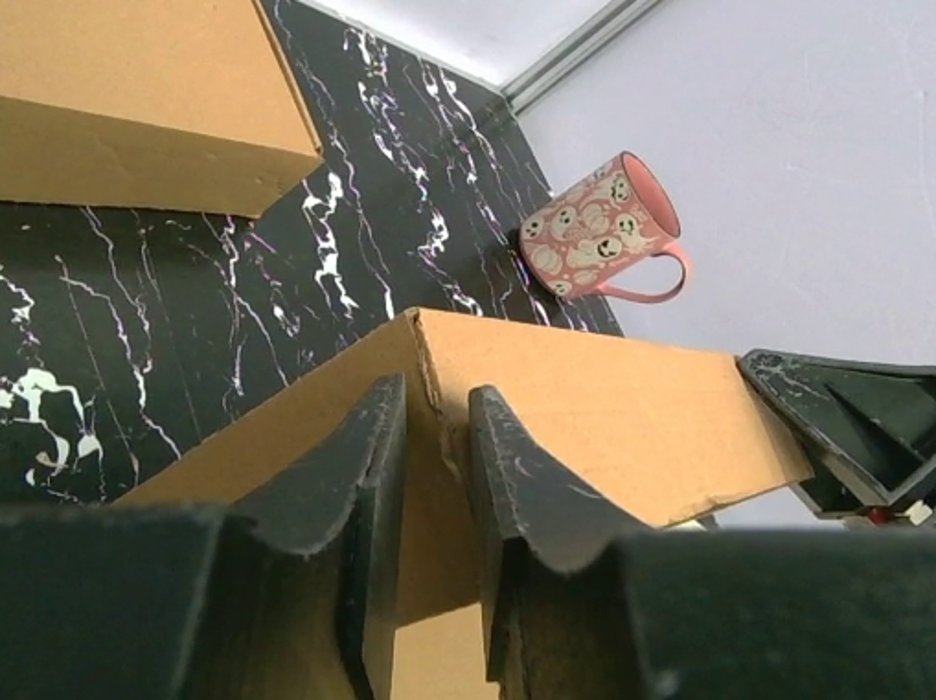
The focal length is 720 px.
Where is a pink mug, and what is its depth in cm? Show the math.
Location: (613, 221)
Opposite edges: (552, 291), (672, 207)
Apparent span = sqrt((672 - 552)^2 + (291 - 207)^2) = 146 px
Physical span ≈ 12.9 cm
Distance from the camera = focal length * physical span / apparent span = 720 * 12.9 / 146 = 63.6 cm
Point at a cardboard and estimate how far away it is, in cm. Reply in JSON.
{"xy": [68, 45], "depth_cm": 28.1}
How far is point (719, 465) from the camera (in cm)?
24.1
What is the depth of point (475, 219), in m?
0.61
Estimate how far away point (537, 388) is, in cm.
17.8
